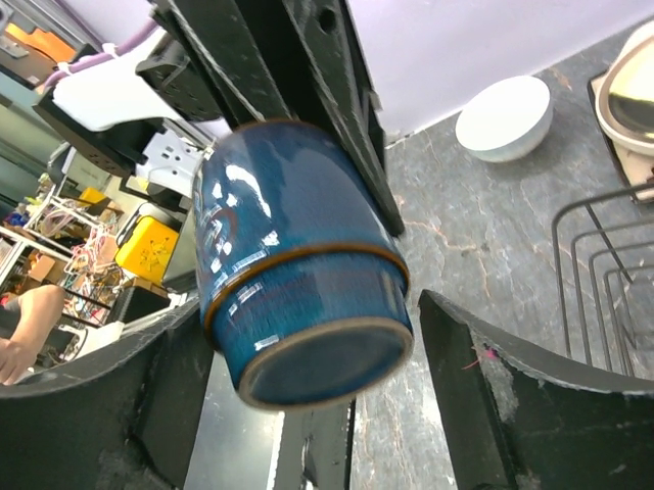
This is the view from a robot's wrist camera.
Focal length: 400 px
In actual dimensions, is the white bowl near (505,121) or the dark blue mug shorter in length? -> the dark blue mug
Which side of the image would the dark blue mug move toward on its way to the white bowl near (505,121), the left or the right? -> right
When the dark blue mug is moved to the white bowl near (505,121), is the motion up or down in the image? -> up
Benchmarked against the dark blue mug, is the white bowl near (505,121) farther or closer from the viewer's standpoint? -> farther
